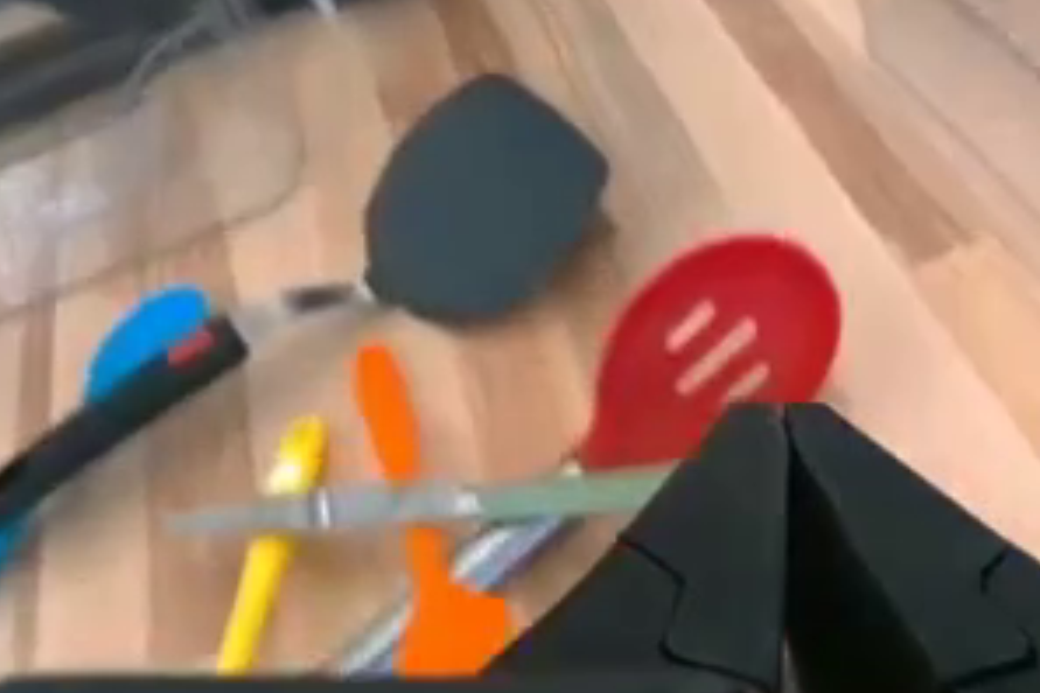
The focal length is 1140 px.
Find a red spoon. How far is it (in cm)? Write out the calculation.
Pixel: (726, 334)
Edge pixels: (598, 393), (834, 285)
Size in the image = √((834 - 598)² + (393 - 285)²) = 260 px
Real size ≈ 9.2 cm
Distance = focal length · real size / size in the image = 1140 · 9.2 / 260 = 40.3 cm
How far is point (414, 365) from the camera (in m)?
0.467
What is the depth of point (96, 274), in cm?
55.7
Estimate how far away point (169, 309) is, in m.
0.502
